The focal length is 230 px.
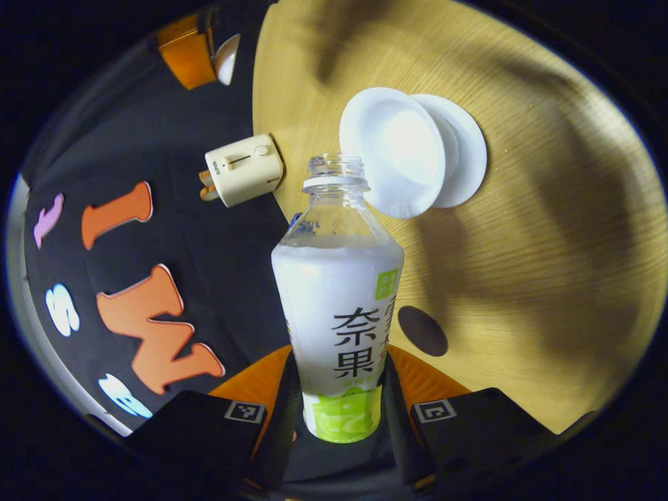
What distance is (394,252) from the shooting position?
3.33 inches

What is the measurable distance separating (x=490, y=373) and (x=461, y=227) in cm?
18.3

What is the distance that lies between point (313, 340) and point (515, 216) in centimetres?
13.9

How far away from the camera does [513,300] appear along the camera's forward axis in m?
0.122

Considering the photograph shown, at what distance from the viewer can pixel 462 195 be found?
12.6cm

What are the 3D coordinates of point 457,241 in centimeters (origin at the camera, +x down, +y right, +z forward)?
(-0.8, 9.7, 15.6)

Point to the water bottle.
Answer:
[337, 306]

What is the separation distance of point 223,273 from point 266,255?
0.424ft

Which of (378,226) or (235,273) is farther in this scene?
(235,273)

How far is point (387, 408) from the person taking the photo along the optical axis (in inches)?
2.85

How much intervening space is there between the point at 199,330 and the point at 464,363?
573mm

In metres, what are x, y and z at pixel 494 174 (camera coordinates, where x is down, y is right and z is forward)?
(-0.054, 0.099, 0.104)

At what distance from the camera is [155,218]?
481mm

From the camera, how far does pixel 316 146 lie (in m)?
0.309

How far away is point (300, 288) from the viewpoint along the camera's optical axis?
0.083m

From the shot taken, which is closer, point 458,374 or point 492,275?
point 492,275

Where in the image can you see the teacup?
(396,152)

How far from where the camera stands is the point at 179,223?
0.502 m

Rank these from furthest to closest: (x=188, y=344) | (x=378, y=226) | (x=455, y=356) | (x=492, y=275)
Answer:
(x=188, y=344) → (x=455, y=356) → (x=492, y=275) → (x=378, y=226)
